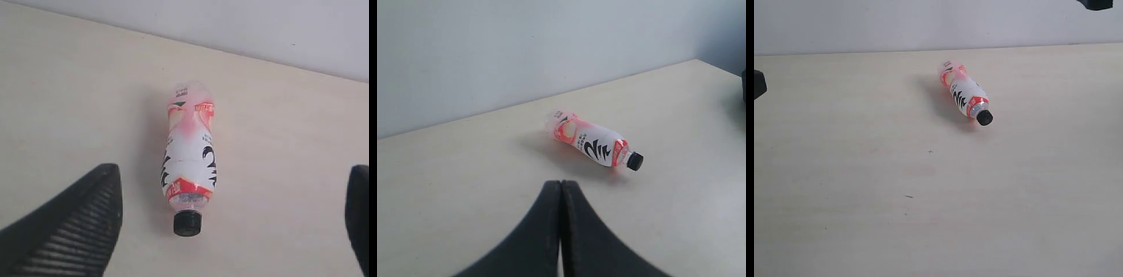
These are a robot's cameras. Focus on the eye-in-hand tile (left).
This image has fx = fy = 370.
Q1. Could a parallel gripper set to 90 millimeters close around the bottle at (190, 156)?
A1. Yes.

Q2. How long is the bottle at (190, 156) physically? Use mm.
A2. Roughly 203 millimeters.

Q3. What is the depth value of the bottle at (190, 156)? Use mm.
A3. Roughly 442 millimeters.

